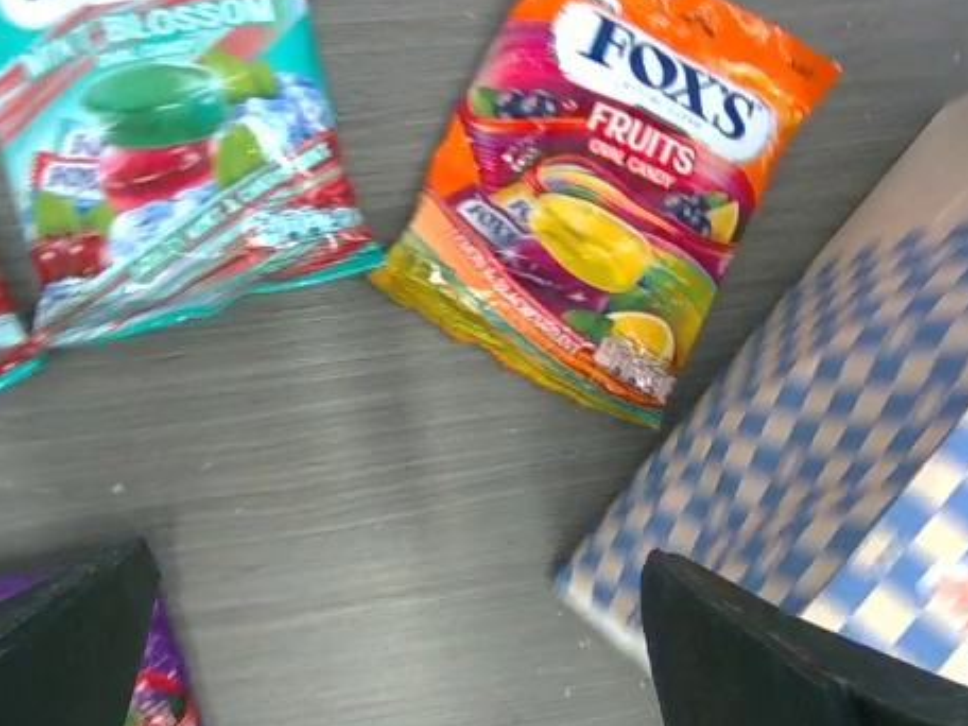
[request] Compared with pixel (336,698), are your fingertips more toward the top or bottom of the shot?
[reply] top
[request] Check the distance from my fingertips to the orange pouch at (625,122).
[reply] 25.0 centimeters
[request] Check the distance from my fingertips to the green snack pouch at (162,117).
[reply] 22.8 centimeters
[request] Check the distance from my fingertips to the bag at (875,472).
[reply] 14.5 centimeters
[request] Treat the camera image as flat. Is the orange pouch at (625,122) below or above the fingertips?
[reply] above
